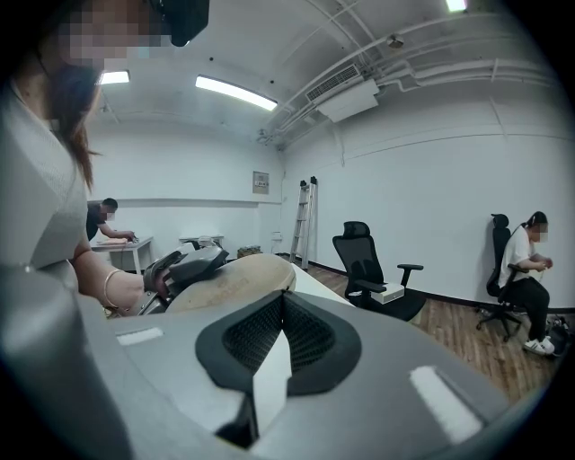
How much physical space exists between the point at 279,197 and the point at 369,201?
211.9 centimetres

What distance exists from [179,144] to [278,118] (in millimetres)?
1999

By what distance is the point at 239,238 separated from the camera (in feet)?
9.350

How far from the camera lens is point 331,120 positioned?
1.915 m

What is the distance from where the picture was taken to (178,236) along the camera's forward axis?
83.37 inches

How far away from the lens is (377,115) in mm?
1513

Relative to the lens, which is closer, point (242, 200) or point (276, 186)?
point (242, 200)

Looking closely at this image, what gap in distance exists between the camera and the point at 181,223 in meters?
2.147

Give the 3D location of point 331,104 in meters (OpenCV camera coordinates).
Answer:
(0.653, -1.761, 1.539)

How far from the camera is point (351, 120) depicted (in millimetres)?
1871

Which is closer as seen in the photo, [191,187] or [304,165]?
[191,187]

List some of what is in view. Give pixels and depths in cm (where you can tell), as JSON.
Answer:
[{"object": "ladder", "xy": [305, 221], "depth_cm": 261.1}, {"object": "case", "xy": [229, 280]}, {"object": "seated person", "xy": [517, 252]}, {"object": "office chair", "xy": [369, 261], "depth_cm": 112.9}]

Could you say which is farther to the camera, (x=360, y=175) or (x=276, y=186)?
(x=276, y=186)

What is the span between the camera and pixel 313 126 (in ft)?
7.946

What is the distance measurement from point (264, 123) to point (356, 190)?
81.55 inches

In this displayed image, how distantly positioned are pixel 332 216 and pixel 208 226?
2.350 meters

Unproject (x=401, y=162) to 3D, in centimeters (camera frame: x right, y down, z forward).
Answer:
(153.5, -84.6, 139.7)

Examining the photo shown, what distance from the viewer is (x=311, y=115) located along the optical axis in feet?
7.205
